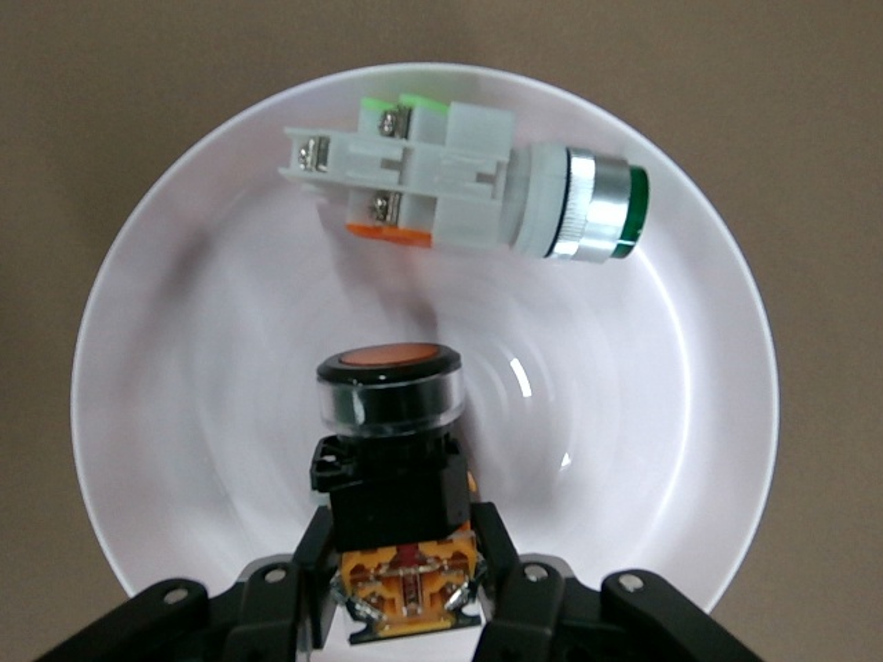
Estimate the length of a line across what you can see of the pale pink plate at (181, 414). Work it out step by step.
True size ≈ 17.6 cm
Edge pixels: (81, 322), (772, 342)
Size in the image = √((772 − 81)² + (342 − 322)²) = 691 px
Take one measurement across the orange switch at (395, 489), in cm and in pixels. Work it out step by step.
True size ≈ 3.3 cm
Edge pixels: (329, 498), (472, 480)
Size in the image = √((472 − 329)² + (498 − 480)²) = 144 px
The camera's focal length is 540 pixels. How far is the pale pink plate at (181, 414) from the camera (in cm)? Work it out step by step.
Depth = focal length × true size ÷ size in the image = 540 × 17.6 ÷ 691 = 13.8 cm
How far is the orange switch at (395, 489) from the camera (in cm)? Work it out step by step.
Depth = focal length × true size ÷ size in the image = 540 × 3.3 ÷ 144 = 12.4 cm
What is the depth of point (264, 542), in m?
0.159
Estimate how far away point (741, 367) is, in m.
0.145
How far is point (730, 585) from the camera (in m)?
0.166
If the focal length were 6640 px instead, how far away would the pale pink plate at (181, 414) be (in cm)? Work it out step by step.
Depth = focal length × true size ÷ size in the image = 6640 × 17.6 ÷ 691 = 169.1 cm
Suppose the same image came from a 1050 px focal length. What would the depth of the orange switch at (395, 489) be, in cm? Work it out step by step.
Depth = focal length × true size ÷ size in the image = 1050 × 3.3 ÷ 144 = 24.1 cm
